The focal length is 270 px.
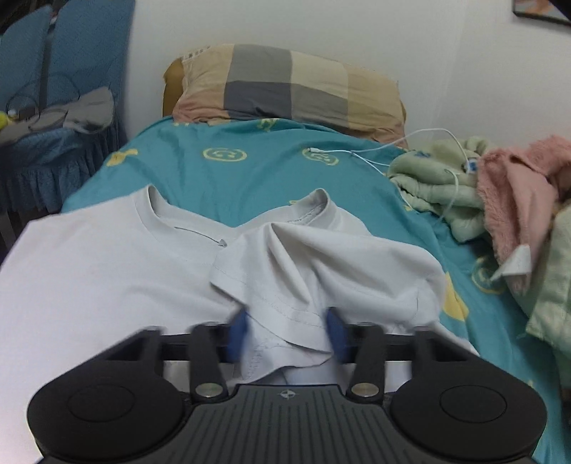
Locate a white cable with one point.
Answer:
(418, 131)

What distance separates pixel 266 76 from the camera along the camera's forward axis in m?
0.593

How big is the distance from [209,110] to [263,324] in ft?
1.885

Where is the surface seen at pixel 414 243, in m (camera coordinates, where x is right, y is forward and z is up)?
(0.151, 0.294, 0.005)

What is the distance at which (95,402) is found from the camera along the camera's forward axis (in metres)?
0.044

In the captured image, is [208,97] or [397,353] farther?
[208,97]

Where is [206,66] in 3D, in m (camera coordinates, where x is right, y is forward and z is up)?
(-0.231, 0.591, 0.508)

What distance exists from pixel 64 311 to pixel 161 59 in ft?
3.100

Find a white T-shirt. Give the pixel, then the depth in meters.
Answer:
[107,286], 0.153 meters

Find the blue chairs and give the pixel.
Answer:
[54,71]

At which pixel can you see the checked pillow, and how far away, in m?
[286,86], 0.600 m

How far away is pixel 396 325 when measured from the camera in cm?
14.9

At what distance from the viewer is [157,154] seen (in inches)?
14.38

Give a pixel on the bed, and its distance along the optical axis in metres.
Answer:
(250,171), 0.369 metres

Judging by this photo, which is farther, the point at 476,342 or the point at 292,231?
the point at 476,342

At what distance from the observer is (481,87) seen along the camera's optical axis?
0.694 m

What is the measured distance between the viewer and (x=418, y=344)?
0.079 metres

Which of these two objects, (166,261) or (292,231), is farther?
(166,261)

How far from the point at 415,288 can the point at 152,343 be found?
0.159m

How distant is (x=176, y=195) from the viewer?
0.925 feet

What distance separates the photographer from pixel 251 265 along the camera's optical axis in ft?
0.535

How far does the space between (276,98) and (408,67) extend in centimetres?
65.1
